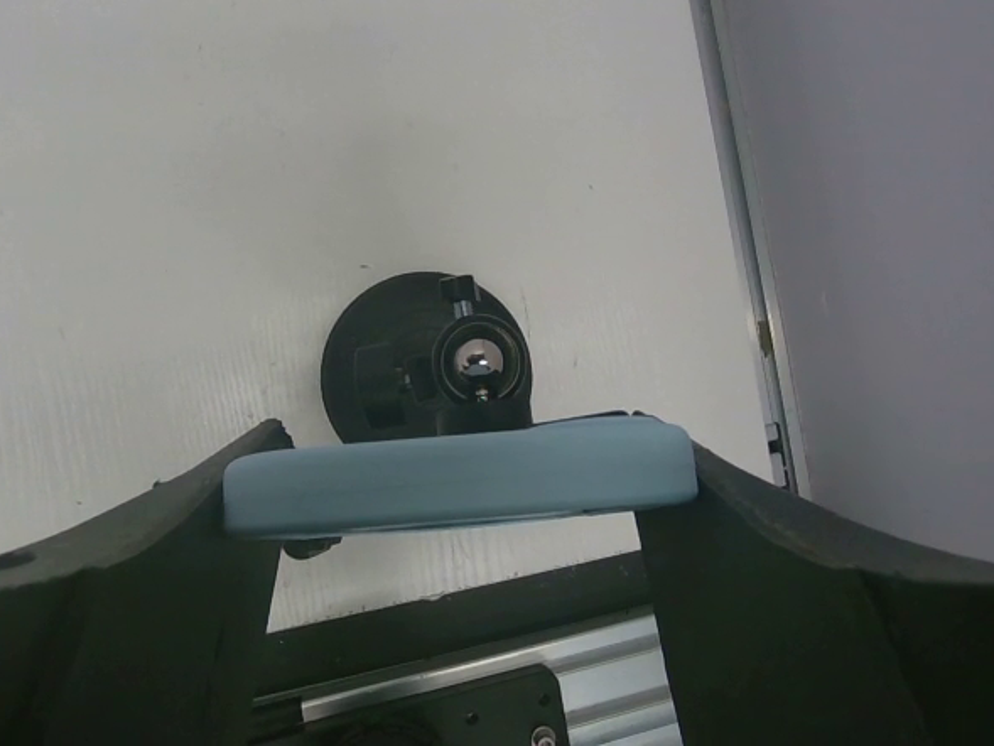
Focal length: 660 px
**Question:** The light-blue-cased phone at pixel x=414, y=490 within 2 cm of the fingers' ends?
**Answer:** no

